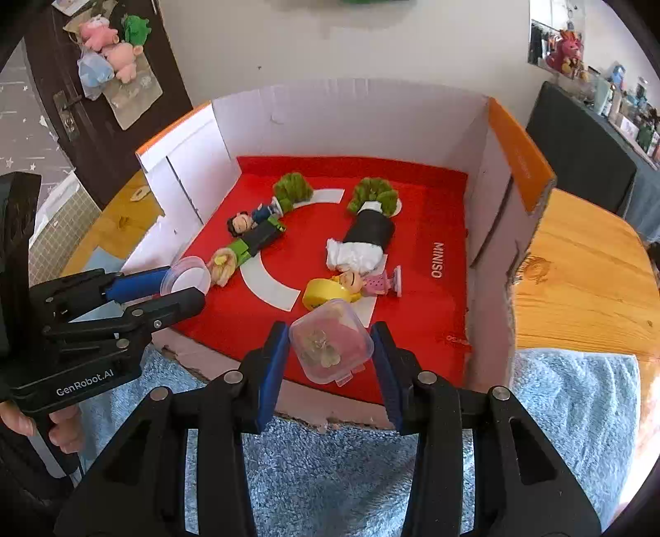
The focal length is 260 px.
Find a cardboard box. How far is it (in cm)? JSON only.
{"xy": [436, 125], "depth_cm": 17.7}
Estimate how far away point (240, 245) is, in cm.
20.5
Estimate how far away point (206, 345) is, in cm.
16.2
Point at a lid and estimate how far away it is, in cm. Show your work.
Location: (331, 342)
Edges: (300, 364), (363, 326)
Span in pixels = sqrt((363 - 300)^2 + (364 - 326)^2) = 74 px
Actual span: about 3.3 cm
Distance from the camera = focal length * actual span / span in pixels = 260 * 3.3 / 74 = 11.6 cm
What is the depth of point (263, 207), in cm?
22.1
